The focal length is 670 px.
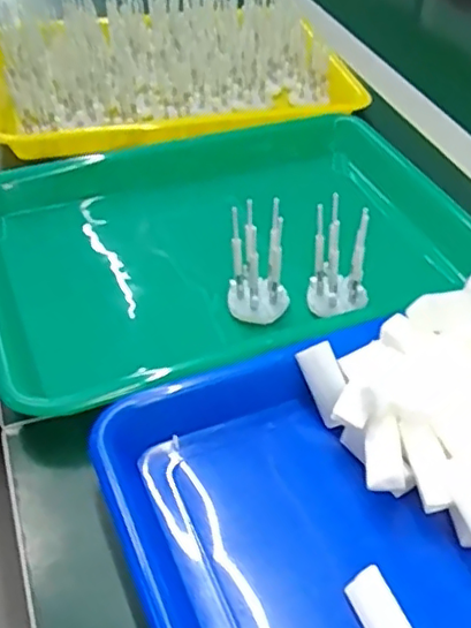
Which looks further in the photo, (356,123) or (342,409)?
(356,123)

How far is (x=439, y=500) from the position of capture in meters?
0.305

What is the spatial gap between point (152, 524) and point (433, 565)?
138 mm

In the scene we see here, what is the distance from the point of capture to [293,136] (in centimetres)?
57.7

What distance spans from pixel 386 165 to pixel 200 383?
1.098 feet

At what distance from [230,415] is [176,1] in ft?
1.595

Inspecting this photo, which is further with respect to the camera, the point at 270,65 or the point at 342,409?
the point at 270,65

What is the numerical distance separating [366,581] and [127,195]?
0.371 meters

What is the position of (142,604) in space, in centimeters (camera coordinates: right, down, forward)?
(-4.3, 13.3, 29.9)

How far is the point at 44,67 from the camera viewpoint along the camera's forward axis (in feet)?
2.137

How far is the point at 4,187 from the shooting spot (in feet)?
1.677

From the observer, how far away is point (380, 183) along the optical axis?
0.619 meters

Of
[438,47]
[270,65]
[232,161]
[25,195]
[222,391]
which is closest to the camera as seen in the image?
[222,391]

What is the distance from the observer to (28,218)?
1.740 ft

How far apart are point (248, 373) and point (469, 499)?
136mm

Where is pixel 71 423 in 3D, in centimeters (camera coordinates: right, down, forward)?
(-9.4, 6.4, 39.1)

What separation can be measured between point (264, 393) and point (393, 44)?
72.35 inches

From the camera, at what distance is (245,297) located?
0.432 metres

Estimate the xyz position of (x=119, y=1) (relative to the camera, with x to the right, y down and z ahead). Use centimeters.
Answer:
(-10.8, -29.4, 68.7)

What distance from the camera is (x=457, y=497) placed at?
0.303 meters

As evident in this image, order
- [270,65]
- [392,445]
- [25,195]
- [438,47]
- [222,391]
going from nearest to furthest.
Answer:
[392,445] → [222,391] → [25,195] → [270,65] → [438,47]

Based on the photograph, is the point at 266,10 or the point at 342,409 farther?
the point at 266,10

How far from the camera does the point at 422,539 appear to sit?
318 mm
